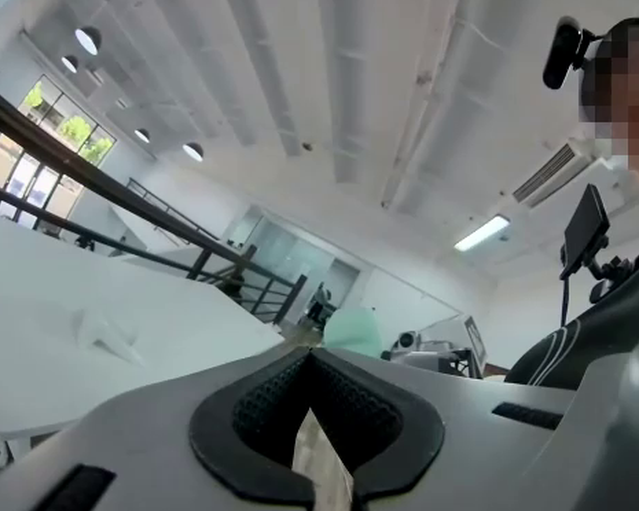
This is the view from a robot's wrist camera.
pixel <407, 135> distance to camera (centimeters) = 253.3
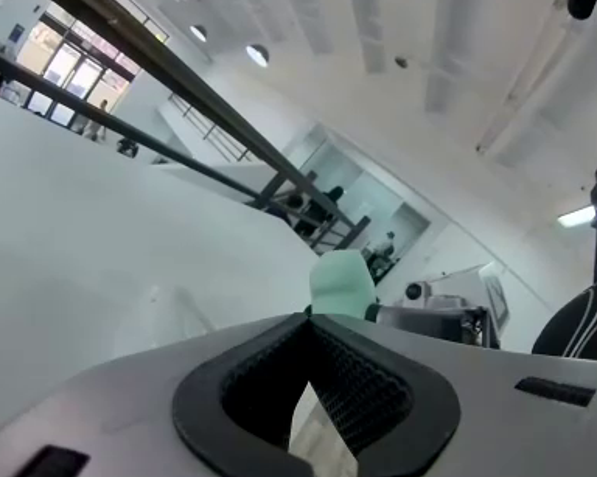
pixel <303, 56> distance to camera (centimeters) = 478.4
